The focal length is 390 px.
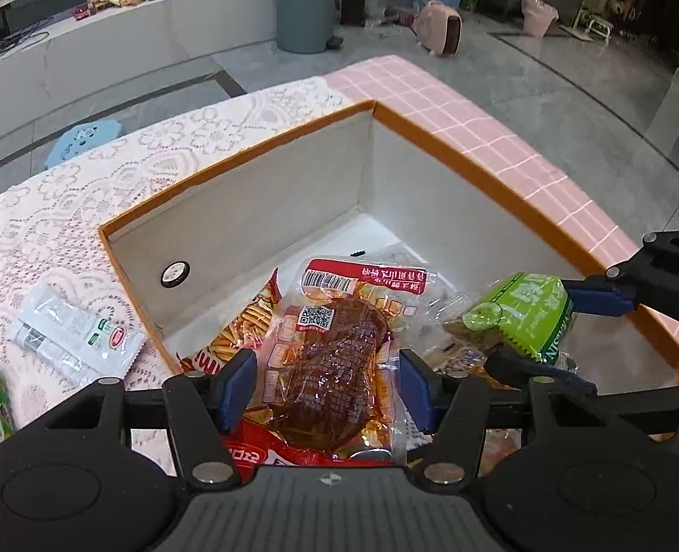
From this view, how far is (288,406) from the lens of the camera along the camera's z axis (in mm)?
134

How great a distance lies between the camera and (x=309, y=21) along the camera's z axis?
1284mm

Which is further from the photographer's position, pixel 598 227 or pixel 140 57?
pixel 140 57

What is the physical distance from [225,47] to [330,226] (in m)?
1.437

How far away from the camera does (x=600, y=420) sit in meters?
0.065

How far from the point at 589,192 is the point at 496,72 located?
0.758 metres

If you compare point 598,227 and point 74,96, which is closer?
point 598,227

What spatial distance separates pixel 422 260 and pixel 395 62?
1.293 feet

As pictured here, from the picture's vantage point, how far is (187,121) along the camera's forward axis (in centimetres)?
41.8

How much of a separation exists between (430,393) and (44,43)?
61.79 inches

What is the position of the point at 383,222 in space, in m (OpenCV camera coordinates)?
(0.038, -0.046, 0.339)

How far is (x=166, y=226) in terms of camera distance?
0.209 meters

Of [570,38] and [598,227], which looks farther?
[570,38]

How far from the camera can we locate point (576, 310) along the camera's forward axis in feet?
0.541

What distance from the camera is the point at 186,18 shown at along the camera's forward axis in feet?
3.856

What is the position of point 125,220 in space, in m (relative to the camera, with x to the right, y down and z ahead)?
(-0.111, -0.028, 0.183)

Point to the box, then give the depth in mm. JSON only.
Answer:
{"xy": [244, 164], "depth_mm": 221}

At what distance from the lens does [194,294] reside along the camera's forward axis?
0.890 ft
